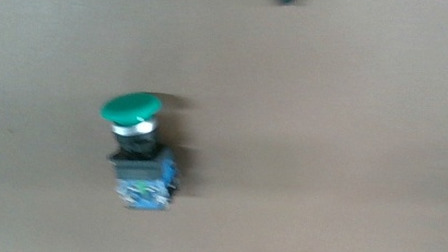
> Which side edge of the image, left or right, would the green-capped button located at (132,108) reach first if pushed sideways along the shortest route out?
left
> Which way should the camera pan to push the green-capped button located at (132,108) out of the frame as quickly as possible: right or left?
right
